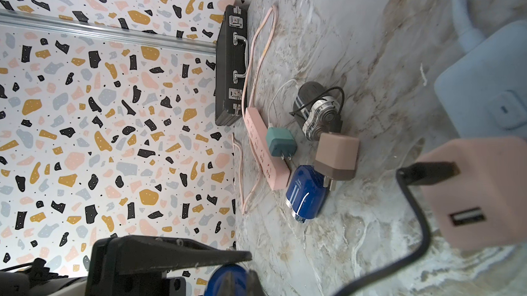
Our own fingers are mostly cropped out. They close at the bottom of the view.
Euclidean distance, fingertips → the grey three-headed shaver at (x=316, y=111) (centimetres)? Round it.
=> About 21 cm from the grey three-headed shaver at (x=316, y=111).
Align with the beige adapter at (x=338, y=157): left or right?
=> The answer is right.
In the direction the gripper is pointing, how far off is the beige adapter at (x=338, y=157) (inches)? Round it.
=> I'd say 6 in.
